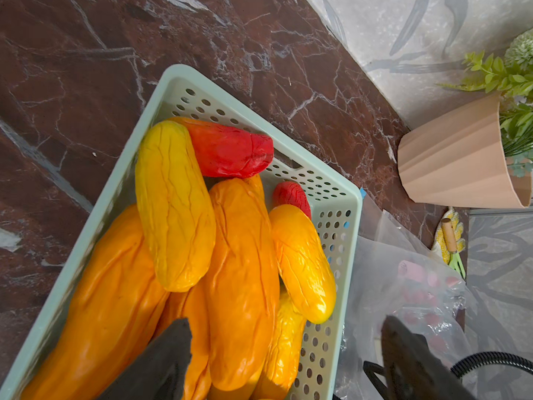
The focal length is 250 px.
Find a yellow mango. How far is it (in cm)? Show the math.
Pixel: (177, 215)
Edge pixels: (155, 125), (193, 285)
Size in the image = sqrt((193 - 155)**2 + (285 - 125)**2) = 164 px
Real size ~ 11.3 cm
Distance from the camera = focal length * real size / size in the image = 250 * 11.3 / 164 = 17.2 cm
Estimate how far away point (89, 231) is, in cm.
15.6
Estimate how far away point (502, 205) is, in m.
0.434
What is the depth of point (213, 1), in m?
0.322
